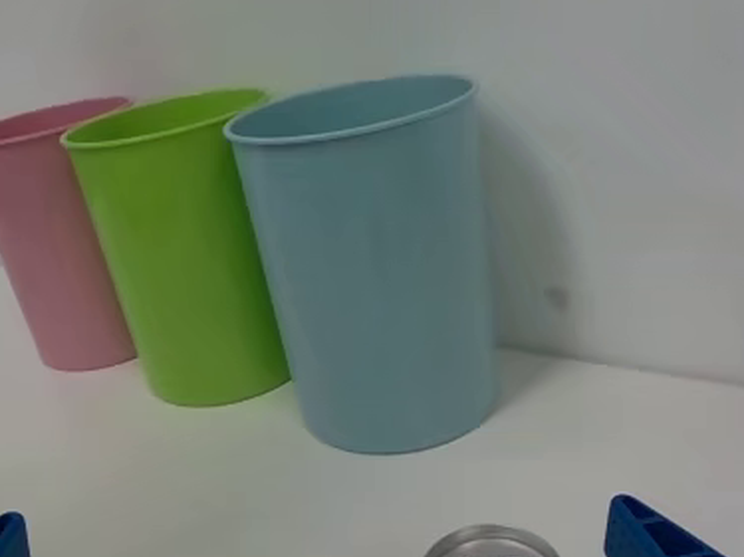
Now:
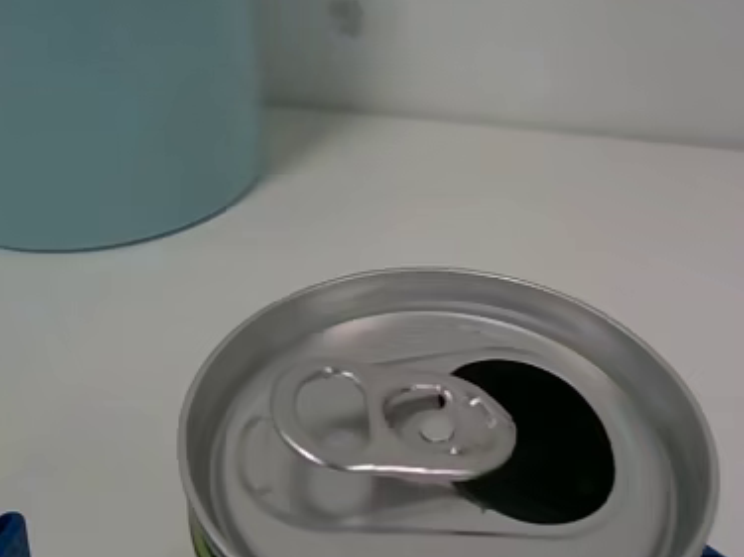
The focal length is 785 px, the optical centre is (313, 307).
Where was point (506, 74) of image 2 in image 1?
[669, 339]
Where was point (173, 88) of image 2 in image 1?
[439, 366]
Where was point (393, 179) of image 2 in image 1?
[581, 413]
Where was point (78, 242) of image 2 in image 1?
[382, 447]
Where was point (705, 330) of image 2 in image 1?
out of view
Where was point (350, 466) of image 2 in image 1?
out of view
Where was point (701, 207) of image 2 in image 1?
out of view
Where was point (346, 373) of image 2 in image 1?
out of view
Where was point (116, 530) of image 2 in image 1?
out of view
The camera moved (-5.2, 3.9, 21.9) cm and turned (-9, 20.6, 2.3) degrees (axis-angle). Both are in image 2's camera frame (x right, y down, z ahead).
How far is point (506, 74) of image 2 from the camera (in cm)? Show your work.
Same point in image 1: (669, 339)
Lens distortion: small
Corrected for the turn = (669, 339) rotated by (9, -20.6, -2.3) degrees = (364, 209)
Parallax in x = 364 - 506 = -142 px
Pixels from centre = 364 - 313 = 51 px
Depth = (focal length × move right - pixels from centre × move ahead) / parallax = (785 × (-5.2) - 51 × 21.9) / (-142) = (-4082 - 1116.9) / (-142) = -5198.9 / (-142) = 36.6 cm
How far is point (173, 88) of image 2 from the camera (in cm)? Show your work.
Same point in image 1: (439, 366)
Lens distortion: small
Corrected for the turn = (439, 366) rotated by (9, -20.6, -2.3) degrees = (153, 242)
Parallax in y = 242 - 88 = 154 px
Pixels from centre = 242 - 307 = -65 px
Depth = (focal length × move down - pixels from centre × move ahead) / parallax = (785 × 3.9 - (-65) × 21.9) / 154 = (3061.5 - (-1423.5)) / 154 = 4485 / 154 = 29.1 cm
